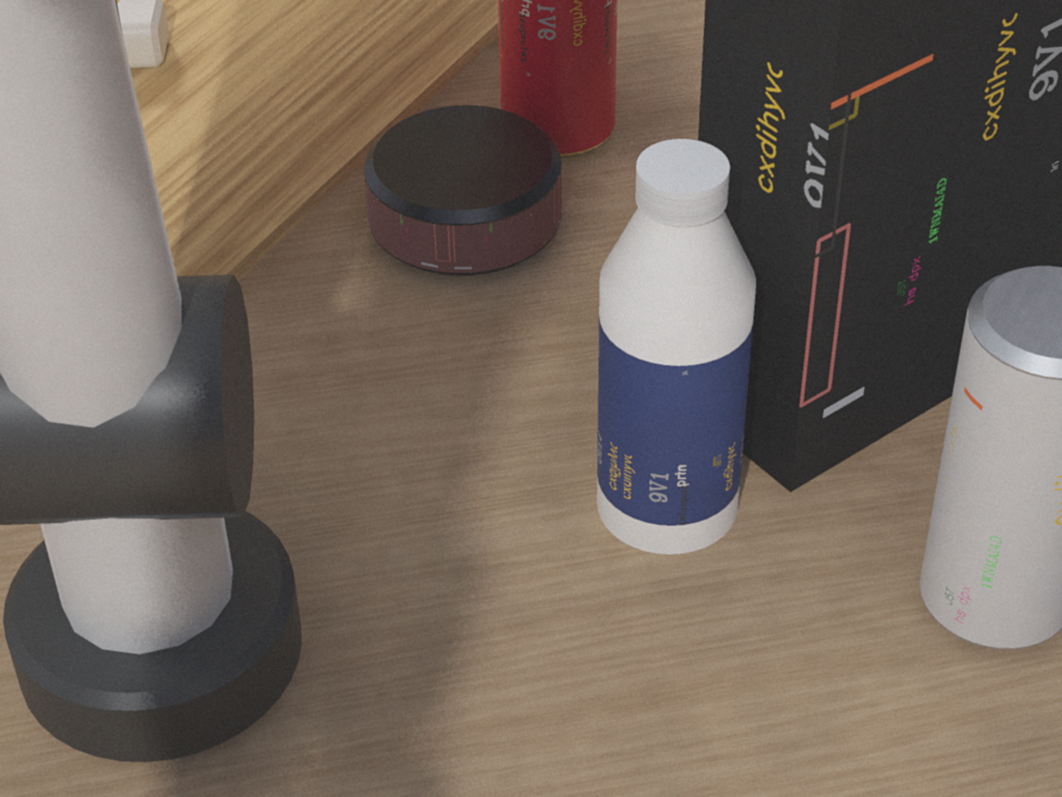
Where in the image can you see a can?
[1002,471]

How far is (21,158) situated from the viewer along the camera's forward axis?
0.487m

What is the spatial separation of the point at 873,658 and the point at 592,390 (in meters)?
0.168

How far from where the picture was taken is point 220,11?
38.75 inches

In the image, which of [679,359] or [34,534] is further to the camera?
[34,534]

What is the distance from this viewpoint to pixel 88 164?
49.9cm

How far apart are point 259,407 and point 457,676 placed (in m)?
0.160

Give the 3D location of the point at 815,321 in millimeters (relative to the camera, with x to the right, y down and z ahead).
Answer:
(99, -27, 687)

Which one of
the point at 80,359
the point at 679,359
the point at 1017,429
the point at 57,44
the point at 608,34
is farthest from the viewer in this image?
the point at 608,34

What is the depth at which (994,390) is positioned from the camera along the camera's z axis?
0.610 metres

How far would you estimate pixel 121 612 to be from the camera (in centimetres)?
63.1

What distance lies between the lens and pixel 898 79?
63.9 centimetres

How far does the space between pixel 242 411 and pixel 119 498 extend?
0.052 m

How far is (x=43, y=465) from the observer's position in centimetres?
57.5

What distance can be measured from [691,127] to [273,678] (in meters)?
0.376

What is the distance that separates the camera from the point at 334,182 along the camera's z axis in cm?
88.5

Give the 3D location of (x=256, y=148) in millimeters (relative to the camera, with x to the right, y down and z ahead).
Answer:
(-125, -114, 898)

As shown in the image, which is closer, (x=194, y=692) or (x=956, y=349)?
(x=194, y=692)
